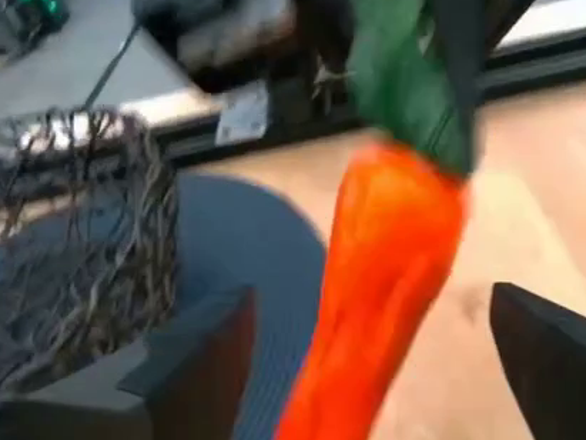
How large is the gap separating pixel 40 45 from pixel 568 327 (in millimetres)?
4702

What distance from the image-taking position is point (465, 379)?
0.240 metres

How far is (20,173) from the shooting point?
1.365 feet

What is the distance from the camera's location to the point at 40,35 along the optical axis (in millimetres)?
4153

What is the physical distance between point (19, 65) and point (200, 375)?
14.469ft

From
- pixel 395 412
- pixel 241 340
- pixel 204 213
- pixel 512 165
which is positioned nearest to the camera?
pixel 241 340

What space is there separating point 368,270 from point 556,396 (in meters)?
0.040

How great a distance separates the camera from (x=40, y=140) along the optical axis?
40.2cm

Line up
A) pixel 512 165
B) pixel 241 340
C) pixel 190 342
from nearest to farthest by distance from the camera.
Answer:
pixel 190 342 < pixel 241 340 < pixel 512 165

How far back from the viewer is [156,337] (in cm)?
7.9

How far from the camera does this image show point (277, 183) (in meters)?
0.407

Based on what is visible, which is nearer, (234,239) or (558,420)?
(558,420)

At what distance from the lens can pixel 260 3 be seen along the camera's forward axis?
173 millimetres

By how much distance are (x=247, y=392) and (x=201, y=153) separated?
0.254m

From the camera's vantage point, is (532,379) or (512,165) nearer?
(532,379)

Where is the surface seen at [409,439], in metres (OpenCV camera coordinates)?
(0.059, 0.111, 0.227)

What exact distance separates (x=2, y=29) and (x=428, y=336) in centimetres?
485.7

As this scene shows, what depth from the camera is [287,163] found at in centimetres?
42.6

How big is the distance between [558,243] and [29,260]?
0.413 m

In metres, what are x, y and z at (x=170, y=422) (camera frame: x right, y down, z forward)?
(-0.017, 0.029, 0.066)

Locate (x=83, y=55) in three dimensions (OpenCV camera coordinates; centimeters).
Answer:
(-153.4, -121.0, 352.7)

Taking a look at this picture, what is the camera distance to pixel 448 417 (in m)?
0.229
